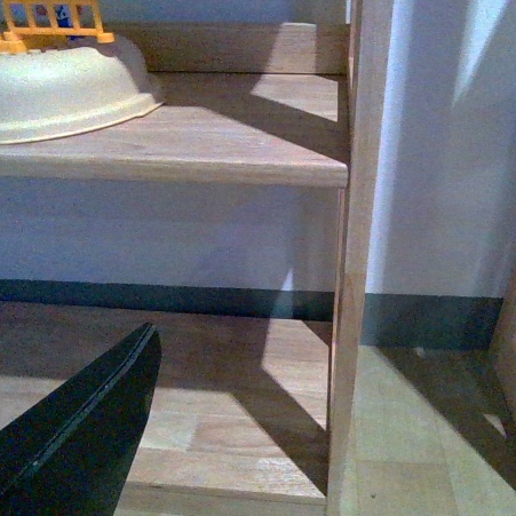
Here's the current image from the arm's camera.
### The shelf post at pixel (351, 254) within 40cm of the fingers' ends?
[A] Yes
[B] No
[A] Yes

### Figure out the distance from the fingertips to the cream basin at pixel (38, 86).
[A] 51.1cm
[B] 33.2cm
[B] 33.2cm

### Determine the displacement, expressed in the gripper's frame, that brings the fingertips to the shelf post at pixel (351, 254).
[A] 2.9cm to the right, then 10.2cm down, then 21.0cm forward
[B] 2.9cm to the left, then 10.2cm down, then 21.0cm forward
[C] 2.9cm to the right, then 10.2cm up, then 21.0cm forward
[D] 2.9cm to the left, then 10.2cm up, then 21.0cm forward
[A] 2.9cm to the right, then 10.2cm down, then 21.0cm forward

